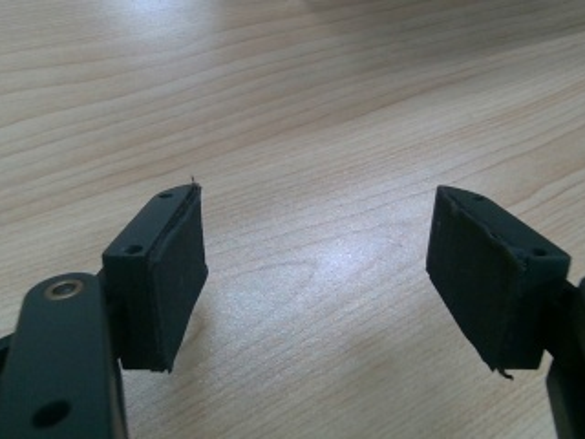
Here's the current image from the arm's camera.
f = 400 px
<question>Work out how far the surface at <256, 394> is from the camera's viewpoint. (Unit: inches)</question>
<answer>Looks like 4.3 in.</answer>
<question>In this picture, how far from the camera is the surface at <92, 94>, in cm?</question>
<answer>Estimated at 16.0 cm.</answer>
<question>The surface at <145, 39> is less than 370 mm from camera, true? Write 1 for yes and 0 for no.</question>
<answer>1</answer>
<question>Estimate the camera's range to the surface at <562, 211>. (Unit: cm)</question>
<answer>Its depth is about 15.8 cm.</answer>
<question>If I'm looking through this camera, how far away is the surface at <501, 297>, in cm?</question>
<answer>Around 7.6 cm.</answer>
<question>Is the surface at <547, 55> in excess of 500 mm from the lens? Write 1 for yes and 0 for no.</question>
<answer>0</answer>
